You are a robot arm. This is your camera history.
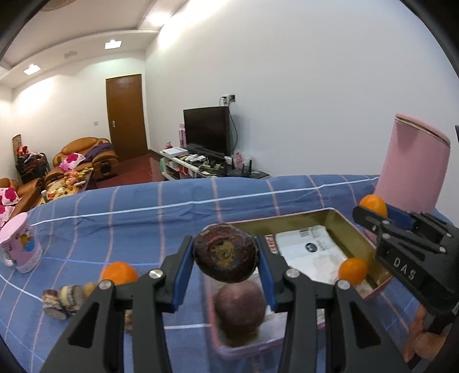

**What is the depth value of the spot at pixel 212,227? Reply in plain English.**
10.9 cm or so.

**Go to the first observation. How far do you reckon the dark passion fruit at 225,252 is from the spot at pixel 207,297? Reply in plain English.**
roughly 10.8 cm

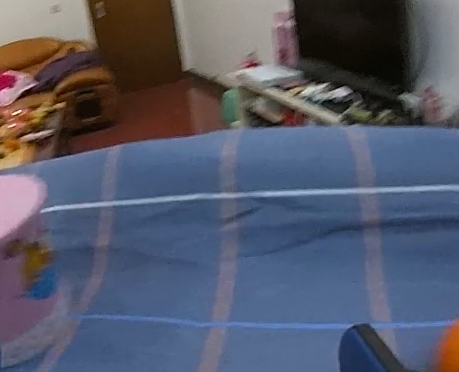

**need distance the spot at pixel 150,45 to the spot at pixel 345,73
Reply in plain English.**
Approximately 288.9 cm.

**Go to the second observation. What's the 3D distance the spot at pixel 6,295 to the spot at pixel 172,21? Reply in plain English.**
It comes to 435.4 cm.

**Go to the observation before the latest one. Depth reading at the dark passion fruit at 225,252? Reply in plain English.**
Its depth is about 9.9 cm.

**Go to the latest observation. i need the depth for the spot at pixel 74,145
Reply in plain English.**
Maybe 289.4 cm.

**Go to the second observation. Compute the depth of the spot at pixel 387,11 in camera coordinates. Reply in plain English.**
About 136.4 cm from the camera.

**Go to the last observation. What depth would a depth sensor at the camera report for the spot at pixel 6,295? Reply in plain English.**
It's 17.7 cm away.

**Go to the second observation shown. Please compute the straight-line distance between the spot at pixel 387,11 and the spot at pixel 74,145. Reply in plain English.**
That's roughly 235.3 cm.

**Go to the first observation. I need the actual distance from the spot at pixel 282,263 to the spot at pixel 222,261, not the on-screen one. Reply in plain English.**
3.5 cm

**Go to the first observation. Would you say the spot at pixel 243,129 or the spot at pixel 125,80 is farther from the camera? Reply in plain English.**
The spot at pixel 125,80 lies farther out.

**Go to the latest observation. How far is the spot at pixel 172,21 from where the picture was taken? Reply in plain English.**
The depth is 410.7 cm.

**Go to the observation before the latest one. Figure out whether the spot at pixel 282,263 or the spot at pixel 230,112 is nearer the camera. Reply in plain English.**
Closer: the spot at pixel 282,263

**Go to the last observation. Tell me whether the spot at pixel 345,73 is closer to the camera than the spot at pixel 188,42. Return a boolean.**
true

